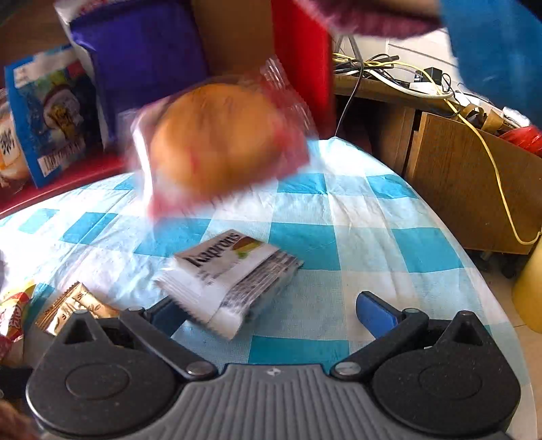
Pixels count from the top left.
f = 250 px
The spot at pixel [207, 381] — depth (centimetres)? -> 4.9
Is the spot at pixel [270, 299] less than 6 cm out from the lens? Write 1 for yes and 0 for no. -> 0
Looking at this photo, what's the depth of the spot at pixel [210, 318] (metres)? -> 0.116
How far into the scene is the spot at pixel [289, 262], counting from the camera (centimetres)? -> 15.4
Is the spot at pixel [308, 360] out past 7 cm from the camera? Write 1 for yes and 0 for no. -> 1
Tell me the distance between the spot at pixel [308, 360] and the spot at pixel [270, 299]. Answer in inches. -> 1.6
